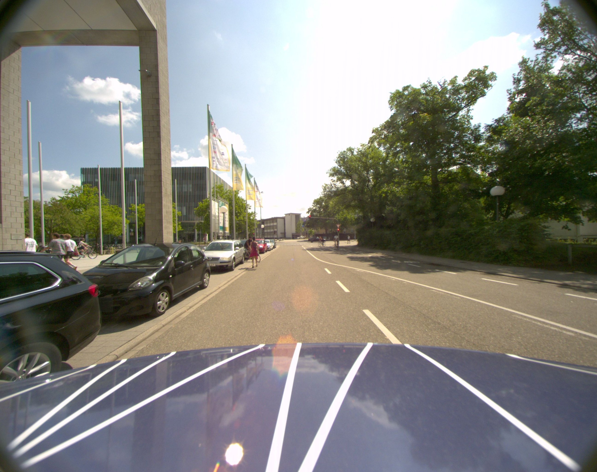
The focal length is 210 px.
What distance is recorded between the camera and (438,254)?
14.5 metres

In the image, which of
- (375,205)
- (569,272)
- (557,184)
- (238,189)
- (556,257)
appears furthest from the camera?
(375,205)

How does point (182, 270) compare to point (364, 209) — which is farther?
point (364, 209)

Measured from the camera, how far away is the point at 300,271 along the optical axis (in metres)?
10.2

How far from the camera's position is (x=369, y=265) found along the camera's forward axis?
461 inches

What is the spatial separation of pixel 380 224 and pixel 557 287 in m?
23.7

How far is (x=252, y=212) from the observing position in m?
40.5

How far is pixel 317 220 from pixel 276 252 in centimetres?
4830

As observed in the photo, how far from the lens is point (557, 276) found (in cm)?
768

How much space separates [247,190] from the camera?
938 inches

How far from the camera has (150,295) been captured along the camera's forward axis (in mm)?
4074

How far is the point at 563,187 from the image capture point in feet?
34.2

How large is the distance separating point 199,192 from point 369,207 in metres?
69.2

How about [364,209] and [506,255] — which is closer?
[506,255]

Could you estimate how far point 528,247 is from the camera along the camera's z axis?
9077 millimetres

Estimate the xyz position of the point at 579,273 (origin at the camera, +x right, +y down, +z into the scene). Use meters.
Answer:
(10.74, 1.35, 8.04)

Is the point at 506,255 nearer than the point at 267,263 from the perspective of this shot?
Yes

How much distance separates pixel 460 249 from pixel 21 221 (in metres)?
20.6

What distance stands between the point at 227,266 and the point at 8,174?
8.37m

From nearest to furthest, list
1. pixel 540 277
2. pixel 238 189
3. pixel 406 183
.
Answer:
1. pixel 540 277
2. pixel 238 189
3. pixel 406 183

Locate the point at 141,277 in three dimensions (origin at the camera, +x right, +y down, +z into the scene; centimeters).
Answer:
(-316, 78, 418)

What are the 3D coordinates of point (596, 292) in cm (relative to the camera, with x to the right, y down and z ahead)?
(807, 146, 569)

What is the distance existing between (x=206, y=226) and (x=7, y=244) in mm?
31066
